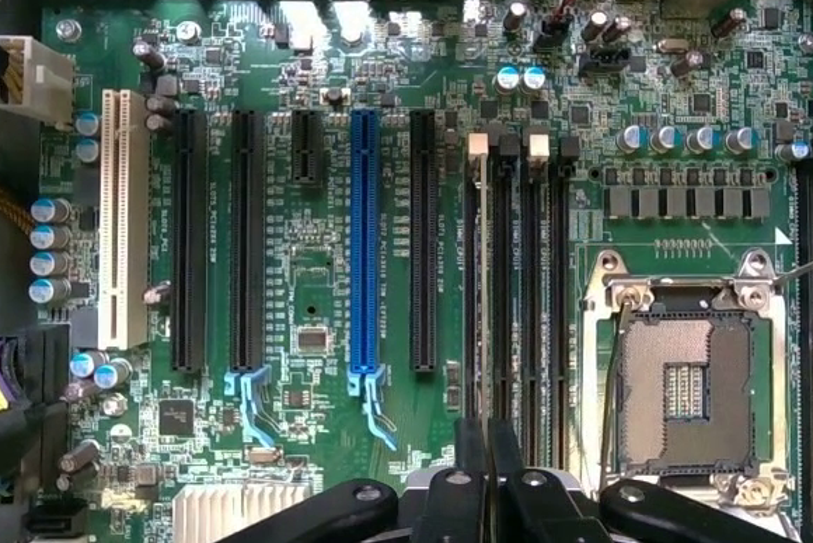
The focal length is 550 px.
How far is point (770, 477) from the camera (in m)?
0.199
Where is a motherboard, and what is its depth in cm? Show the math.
Pixel: (344, 226)
Endpoints: (33, 283), (794, 259)
Size in the image = sqrt((794 - 33)**2 + (283 - 259)**2) = 761 px
Actual size ~ 26.9 cm
Distance from the camera = focal length * actual size / size in the image = 550 * 26.9 / 761 = 19.4 cm
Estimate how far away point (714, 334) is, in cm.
20.0
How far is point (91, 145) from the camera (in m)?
0.187
